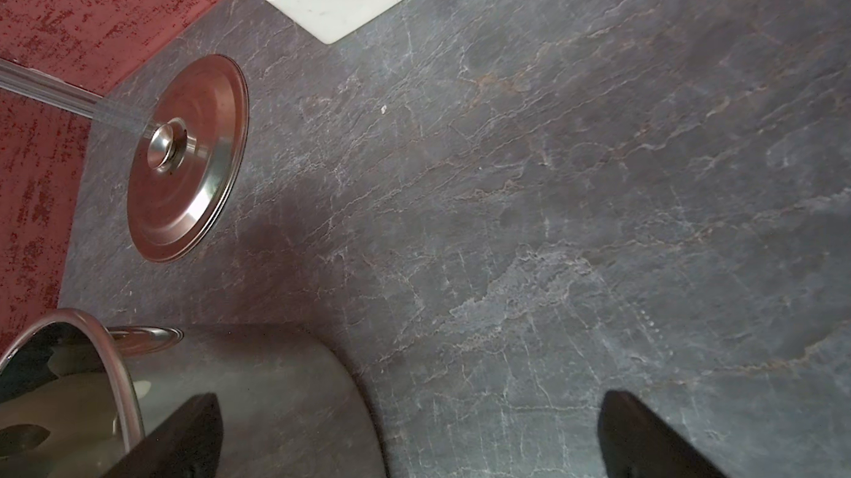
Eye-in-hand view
**Is the steel pot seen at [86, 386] less than 0.5 metres away from the gripper tips or not?
A. Yes
B. No**
A.

